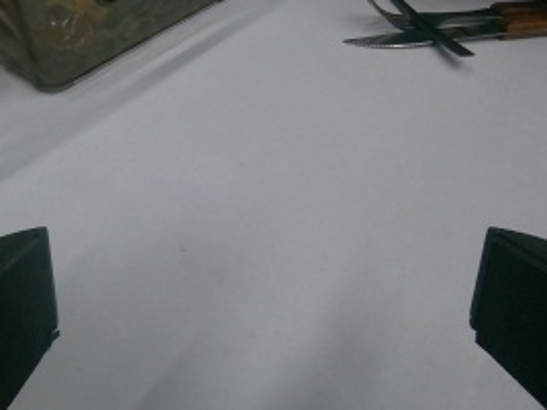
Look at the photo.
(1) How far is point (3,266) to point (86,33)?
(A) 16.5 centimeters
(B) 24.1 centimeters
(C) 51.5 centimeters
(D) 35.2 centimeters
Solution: (A)
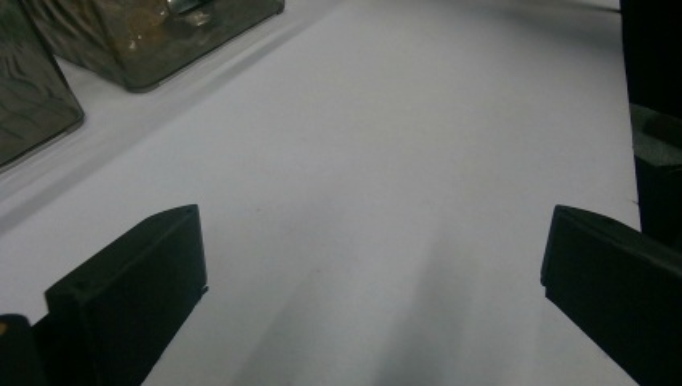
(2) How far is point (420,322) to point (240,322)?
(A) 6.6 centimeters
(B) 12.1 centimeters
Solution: (A)
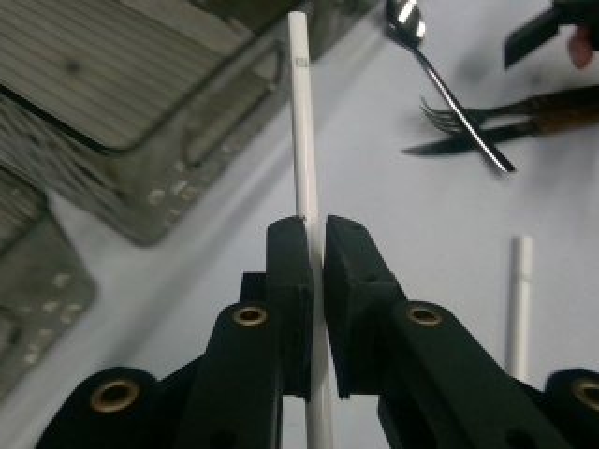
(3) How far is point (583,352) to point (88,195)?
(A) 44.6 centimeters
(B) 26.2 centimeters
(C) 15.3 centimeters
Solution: (B)
